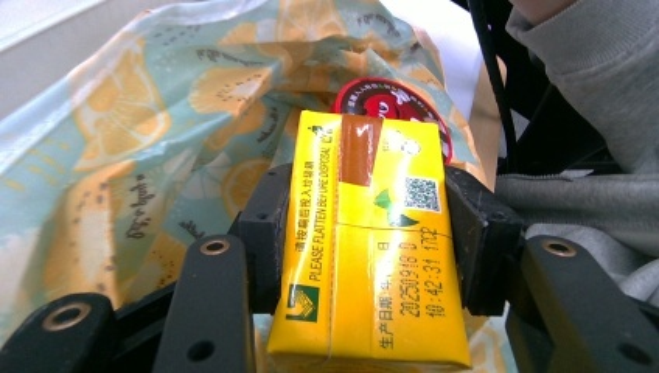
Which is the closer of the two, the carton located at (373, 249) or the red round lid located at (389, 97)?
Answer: The carton sits closer.
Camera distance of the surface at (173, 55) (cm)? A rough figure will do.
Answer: I'd estimate 14 centimetres.
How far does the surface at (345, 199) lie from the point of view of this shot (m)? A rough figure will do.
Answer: Maybe 0.09 metres.
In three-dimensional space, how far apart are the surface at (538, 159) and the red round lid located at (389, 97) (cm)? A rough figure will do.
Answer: Looks like 33 centimetres.
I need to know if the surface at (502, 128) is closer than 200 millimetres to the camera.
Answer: no
